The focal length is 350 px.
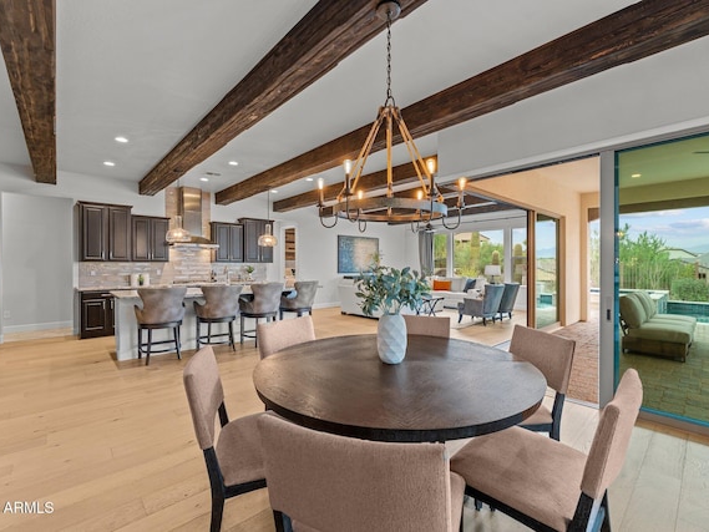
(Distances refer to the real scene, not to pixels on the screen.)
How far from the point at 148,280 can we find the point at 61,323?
1841mm

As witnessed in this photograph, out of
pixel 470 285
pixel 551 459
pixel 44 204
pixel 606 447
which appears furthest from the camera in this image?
pixel 470 285

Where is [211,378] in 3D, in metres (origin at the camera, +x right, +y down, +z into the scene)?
(-0.67, 0.53, 1.68)

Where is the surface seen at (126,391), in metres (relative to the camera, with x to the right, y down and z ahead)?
(-2.28, 1.26, 3.59)

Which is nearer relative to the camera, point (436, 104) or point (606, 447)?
point (606, 447)

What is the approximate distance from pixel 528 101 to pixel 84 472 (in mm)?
4427

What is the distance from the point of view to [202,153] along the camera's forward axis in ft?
14.1

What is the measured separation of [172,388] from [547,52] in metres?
4.42

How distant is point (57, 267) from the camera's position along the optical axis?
687 cm

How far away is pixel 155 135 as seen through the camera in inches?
170

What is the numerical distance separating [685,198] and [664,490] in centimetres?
216

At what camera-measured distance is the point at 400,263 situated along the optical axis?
12.4 metres

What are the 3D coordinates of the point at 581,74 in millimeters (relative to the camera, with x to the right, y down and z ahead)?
(1573, -1328, 2411)

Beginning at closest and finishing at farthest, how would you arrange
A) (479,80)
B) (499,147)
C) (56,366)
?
(479,80)
(499,147)
(56,366)

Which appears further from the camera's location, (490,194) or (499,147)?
(490,194)

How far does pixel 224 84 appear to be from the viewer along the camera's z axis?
10.0 feet

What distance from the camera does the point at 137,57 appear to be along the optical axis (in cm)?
268

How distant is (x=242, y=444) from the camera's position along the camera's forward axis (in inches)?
63.5

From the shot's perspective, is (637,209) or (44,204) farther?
(44,204)

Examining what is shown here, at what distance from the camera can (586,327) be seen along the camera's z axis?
6.46 m

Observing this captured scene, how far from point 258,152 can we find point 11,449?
12.8 feet

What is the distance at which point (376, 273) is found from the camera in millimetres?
1878

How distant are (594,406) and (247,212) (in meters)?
7.65
